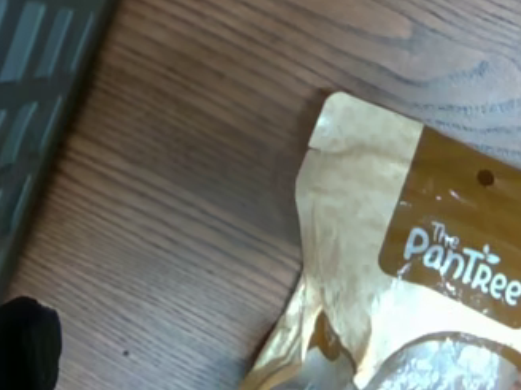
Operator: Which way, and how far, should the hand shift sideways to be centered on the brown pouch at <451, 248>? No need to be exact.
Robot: right 6 centimeters
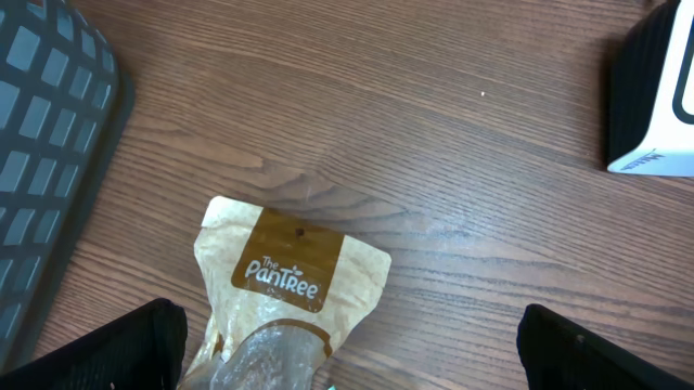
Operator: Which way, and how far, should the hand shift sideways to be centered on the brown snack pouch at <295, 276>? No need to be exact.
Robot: left 4 centimeters
